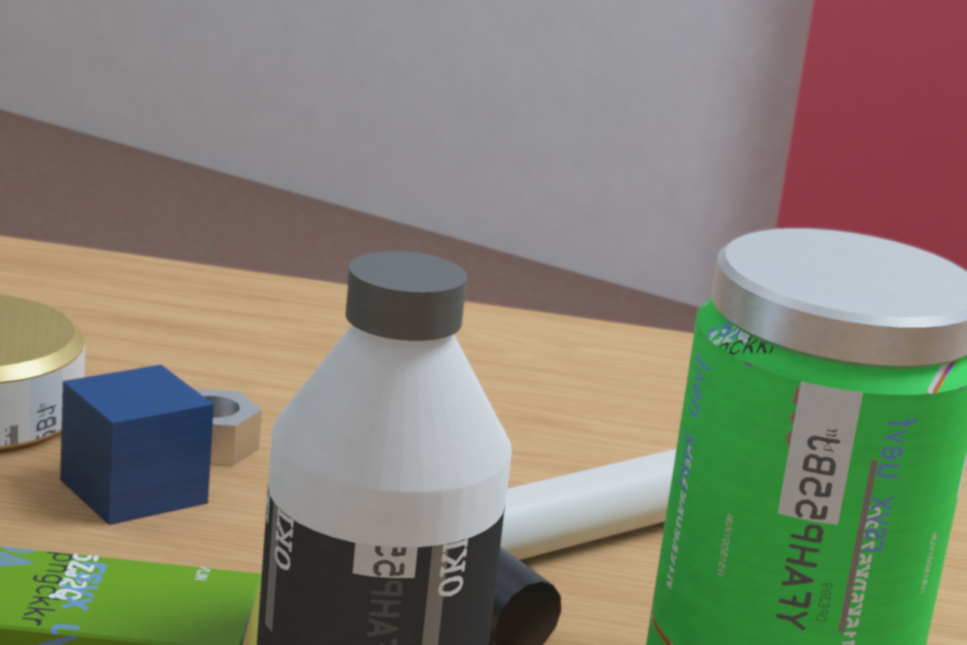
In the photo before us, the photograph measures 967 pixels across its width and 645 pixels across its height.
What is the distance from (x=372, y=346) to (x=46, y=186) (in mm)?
2827

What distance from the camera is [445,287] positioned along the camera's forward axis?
47.3 cm

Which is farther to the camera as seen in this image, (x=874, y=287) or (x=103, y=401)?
(x=103, y=401)

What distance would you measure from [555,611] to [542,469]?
0.443 ft

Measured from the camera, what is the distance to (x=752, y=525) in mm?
524

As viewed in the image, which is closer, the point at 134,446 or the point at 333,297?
the point at 134,446

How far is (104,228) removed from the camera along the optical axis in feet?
9.96

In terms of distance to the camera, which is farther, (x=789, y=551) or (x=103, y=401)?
(x=103, y=401)

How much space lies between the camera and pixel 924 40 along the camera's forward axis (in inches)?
99.90

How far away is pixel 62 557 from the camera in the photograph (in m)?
0.55

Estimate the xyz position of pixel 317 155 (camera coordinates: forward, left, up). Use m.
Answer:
(3.272, 0.285, 0.288)

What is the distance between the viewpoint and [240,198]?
128.16 inches

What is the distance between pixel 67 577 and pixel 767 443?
0.20 meters

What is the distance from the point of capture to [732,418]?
52.0 centimetres

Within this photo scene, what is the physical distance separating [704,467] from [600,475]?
0.493 ft

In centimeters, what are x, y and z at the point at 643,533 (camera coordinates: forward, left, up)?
(69.8, -5.9, -7.8)

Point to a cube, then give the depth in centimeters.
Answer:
(135,443), 65.6 centimeters

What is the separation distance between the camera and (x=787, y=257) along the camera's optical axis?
0.54m
